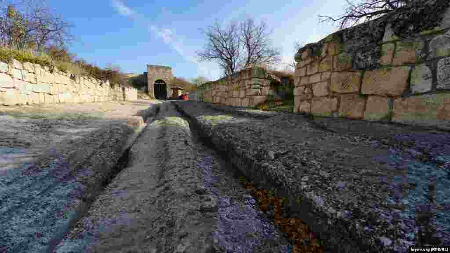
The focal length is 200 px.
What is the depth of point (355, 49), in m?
4.425
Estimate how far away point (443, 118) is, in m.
3.322
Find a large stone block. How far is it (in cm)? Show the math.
Pixel: (386, 81)
Edges: (361, 87), (408, 76)
Apparent size = sqrt((408 - 361)^2 + (87 - 76)^2) = 48 px
True size ≈ 90.9 cm
Depth = focal length * true size / apparent size = 200 * 90.9 / 48 = 378.8 cm
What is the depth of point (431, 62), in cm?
341.1
